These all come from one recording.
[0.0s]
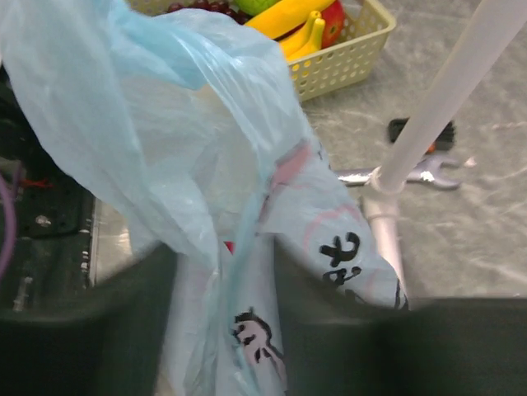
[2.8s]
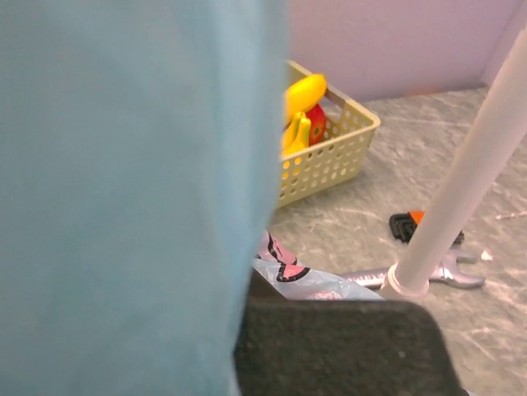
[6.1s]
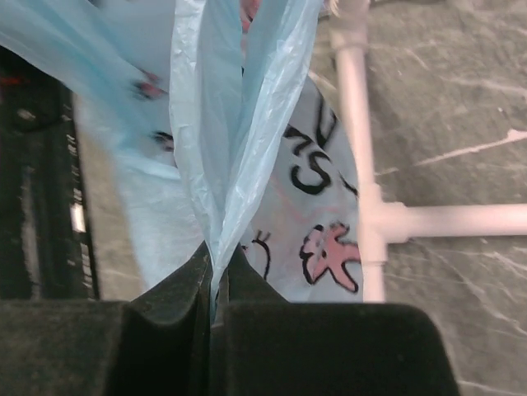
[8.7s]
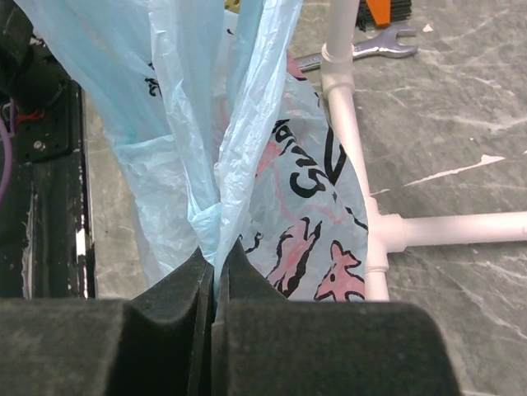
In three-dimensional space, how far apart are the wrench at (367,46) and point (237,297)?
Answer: 16.6 in.
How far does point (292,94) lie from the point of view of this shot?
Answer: 9.7 in.
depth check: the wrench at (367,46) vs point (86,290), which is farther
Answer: The wrench at (367,46).
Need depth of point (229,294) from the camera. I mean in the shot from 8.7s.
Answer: 3.3 in.
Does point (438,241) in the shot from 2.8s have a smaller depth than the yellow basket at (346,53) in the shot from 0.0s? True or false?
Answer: True.
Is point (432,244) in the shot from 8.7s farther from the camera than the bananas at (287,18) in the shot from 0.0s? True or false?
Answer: False.
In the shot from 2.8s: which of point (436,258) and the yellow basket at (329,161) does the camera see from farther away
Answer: The yellow basket at (329,161).
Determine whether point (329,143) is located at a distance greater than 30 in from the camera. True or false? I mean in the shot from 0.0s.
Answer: False.
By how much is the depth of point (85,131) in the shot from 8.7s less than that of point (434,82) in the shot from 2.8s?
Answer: 9.7 in.
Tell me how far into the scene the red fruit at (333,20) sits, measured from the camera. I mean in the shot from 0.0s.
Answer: 17.9 in.
